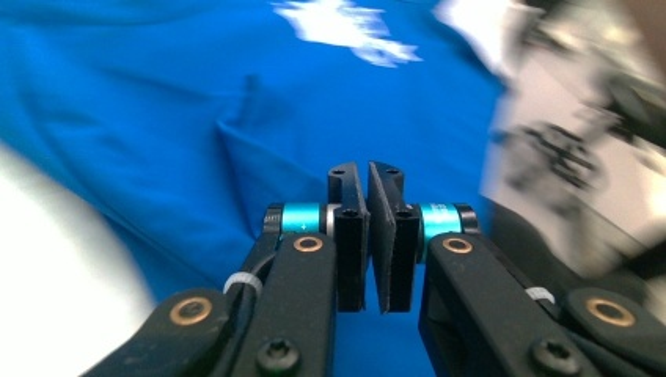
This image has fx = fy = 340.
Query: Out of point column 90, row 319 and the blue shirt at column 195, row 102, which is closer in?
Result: Point column 90, row 319
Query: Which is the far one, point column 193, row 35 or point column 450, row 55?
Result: Point column 450, row 55
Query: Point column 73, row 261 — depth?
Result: Roughly 10.8 cm
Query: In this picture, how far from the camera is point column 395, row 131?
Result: Roughly 20.2 cm
